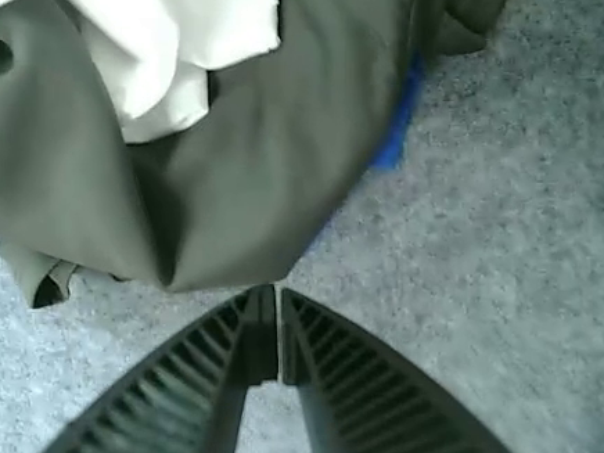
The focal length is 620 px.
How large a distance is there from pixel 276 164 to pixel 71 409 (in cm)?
18.6

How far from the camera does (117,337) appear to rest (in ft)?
0.97

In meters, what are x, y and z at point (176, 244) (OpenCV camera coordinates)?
(-0.039, 0.006, 0.196)

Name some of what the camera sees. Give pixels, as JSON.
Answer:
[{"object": "blue shirt", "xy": [394, 133]}]

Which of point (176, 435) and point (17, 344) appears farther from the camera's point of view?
point (17, 344)

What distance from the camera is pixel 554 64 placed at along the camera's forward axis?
0.23 m

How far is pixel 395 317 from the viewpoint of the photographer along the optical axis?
10.08 inches

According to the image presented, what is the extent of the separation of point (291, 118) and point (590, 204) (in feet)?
0.39

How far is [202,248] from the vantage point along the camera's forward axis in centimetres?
19.4

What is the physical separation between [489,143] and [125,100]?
0.14 m

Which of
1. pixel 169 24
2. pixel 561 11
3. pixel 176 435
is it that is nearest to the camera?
pixel 176 435

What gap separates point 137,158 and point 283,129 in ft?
0.16

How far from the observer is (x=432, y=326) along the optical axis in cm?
25.1

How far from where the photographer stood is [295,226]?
19.5 cm

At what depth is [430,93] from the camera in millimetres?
242

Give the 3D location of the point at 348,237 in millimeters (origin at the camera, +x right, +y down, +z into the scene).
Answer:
(19, 5, 257)

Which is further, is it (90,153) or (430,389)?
(90,153)

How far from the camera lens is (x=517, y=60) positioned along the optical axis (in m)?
0.23
